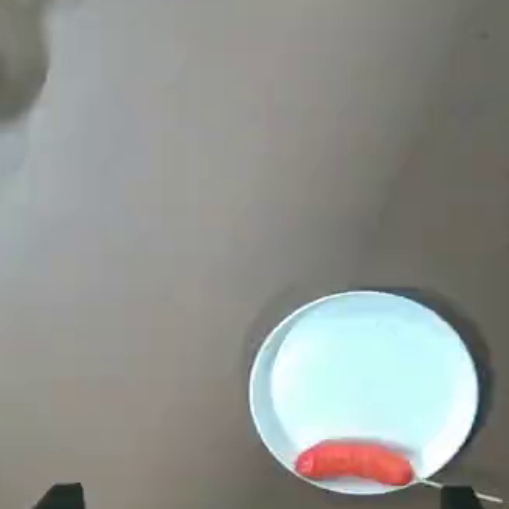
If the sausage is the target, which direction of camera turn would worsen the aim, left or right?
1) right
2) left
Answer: 2
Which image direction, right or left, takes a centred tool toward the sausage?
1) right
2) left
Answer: 1
